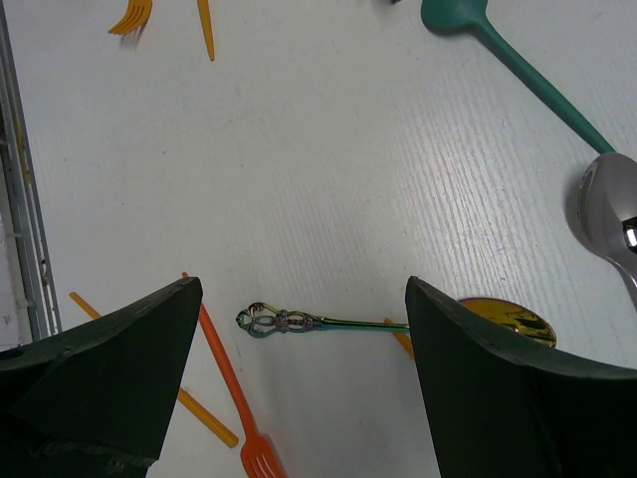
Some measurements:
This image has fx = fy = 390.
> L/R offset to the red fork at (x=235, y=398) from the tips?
Left 5.5 cm.
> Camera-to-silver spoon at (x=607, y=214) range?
22.1 cm.
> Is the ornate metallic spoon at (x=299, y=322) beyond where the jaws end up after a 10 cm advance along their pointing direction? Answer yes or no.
No.
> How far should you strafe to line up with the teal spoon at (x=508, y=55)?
Right 13.0 cm.
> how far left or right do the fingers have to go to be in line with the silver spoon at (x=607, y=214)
Right 17.1 cm.
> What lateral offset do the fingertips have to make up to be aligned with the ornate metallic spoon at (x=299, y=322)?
Left 0.8 cm.
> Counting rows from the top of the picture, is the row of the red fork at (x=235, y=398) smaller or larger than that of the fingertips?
Larger.
